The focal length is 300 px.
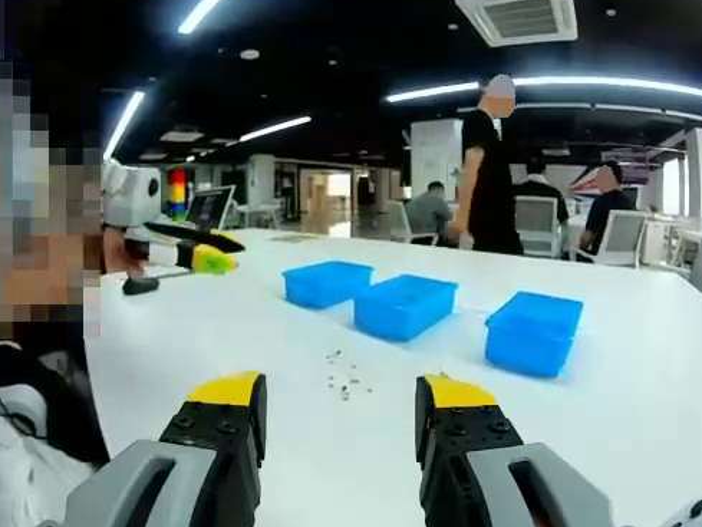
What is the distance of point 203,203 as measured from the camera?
984mm

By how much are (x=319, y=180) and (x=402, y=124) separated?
1628 millimetres

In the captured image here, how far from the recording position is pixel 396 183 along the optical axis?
4586mm

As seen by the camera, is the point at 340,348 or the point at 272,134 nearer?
the point at 340,348

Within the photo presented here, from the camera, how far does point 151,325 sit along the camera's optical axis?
1.480 ft

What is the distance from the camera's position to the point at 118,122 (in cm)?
320.4

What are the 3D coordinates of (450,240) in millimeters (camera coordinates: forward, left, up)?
(3136, -1065, 234)

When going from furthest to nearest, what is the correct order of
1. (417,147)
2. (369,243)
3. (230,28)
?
(417,147), (230,28), (369,243)

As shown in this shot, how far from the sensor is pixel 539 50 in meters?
2.117

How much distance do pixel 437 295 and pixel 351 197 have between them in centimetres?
430.3

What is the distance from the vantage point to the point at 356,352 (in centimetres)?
41.8

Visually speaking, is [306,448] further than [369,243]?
No

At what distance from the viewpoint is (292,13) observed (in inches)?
78.89

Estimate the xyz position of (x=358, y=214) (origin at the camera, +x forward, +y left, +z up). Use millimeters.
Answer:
(4686, -114, 759)

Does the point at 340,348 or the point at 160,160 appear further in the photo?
the point at 160,160

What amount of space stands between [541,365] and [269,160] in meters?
5.007

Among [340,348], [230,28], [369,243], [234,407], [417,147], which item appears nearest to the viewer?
[234,407]

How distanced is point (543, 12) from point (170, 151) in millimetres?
5959

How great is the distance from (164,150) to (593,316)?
6147 millimetres

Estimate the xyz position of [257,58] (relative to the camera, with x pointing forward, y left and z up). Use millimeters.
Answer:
(2803, 1077, 2361)

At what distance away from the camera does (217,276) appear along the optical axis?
30.78 inches

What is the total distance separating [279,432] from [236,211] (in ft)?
17.611

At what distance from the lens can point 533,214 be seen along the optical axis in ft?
7.577
